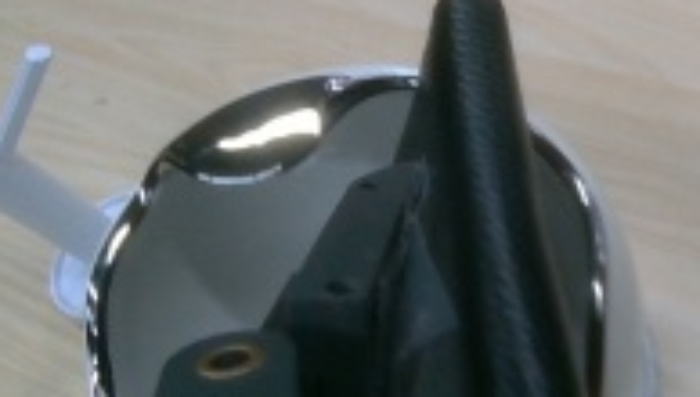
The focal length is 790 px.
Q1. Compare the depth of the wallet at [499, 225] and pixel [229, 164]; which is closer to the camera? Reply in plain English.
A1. the wallet at [499, 225]

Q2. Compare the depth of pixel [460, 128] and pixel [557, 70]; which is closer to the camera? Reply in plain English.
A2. pixel [460, 128]

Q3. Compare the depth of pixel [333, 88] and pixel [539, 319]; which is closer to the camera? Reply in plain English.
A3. pixel [539, 319]

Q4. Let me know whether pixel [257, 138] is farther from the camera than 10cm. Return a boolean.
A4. true

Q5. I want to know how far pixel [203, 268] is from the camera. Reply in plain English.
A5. About 19.3cm from the camera.

